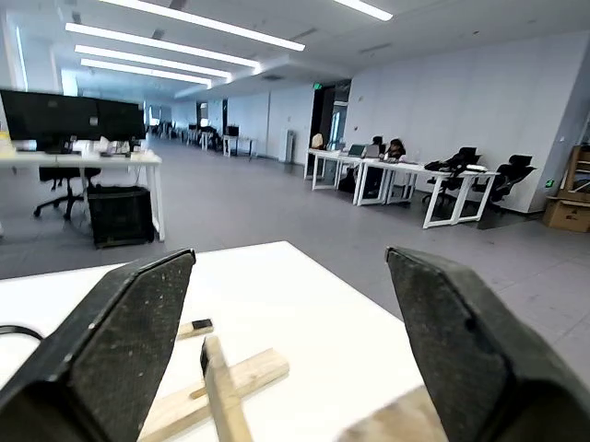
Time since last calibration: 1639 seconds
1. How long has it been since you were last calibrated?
1639 seconds
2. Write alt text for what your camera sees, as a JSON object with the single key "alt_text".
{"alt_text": "Two dark gripper fingers above a white tabletop with wooden pieces, in a large open office"}
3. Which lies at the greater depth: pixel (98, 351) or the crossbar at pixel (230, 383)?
The crossbar at pixel (230, 383)
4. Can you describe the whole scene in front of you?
I'm looking over a white tabletop with some light wooden pieces on it, between the two dark fingers of my gripper. Beyond it is a spacious office with a grey floor, white desks and black office chairs. There are monitors on a desk to the left and more desks along the white wall to the right.
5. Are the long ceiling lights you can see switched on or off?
The long ceiling lights are switched on.
